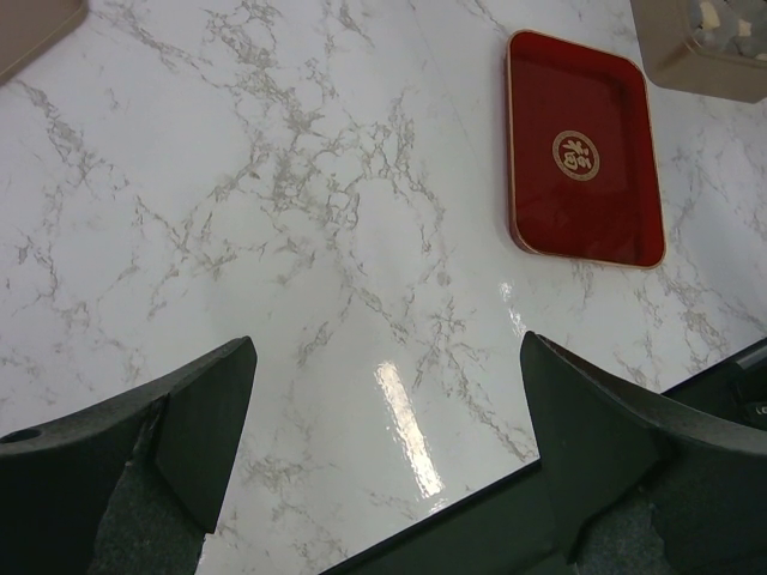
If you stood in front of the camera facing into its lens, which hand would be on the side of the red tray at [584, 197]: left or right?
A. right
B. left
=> B
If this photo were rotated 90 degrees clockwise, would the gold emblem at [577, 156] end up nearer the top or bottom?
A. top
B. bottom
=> B
